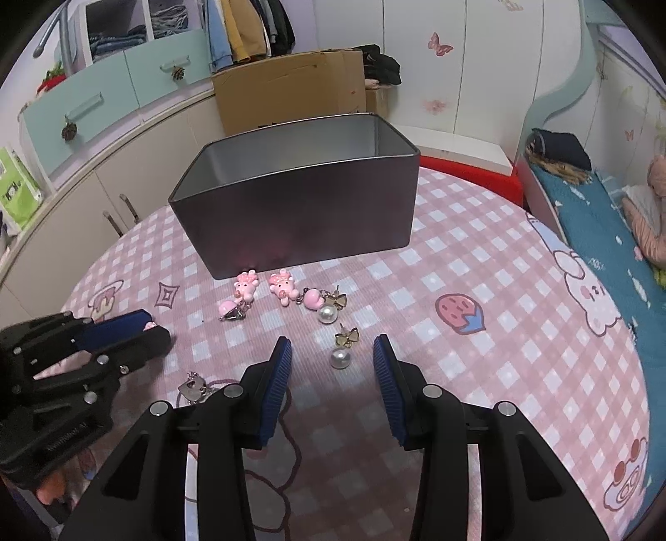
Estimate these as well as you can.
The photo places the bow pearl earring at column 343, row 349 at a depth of 12 cm.
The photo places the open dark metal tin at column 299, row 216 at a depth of 14 cm.
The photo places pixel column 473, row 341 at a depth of 12 cm.
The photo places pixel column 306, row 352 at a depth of 13 cm.
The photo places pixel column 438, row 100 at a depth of 101 cm.
